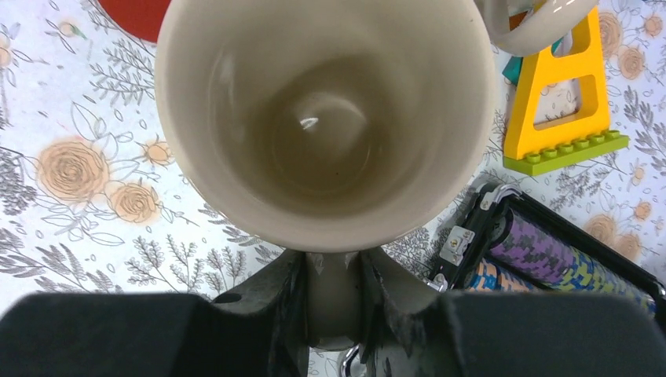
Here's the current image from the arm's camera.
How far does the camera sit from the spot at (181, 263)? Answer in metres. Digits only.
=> 0.243
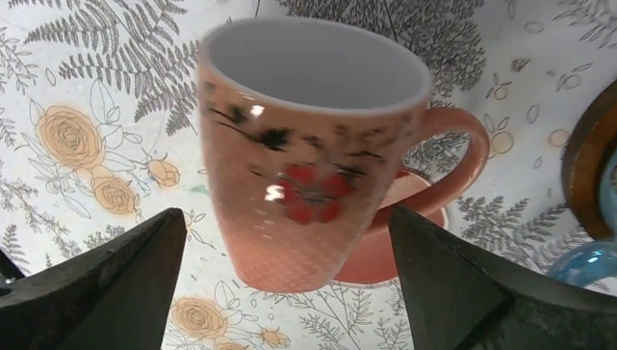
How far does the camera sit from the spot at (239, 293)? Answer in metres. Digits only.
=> 0.272
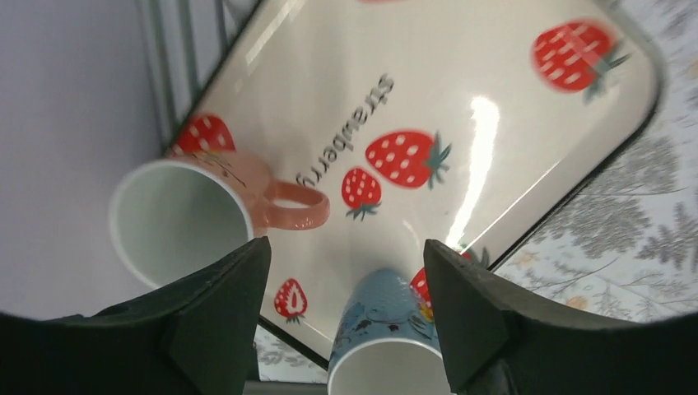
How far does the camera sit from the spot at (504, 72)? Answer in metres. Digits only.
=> 0.253
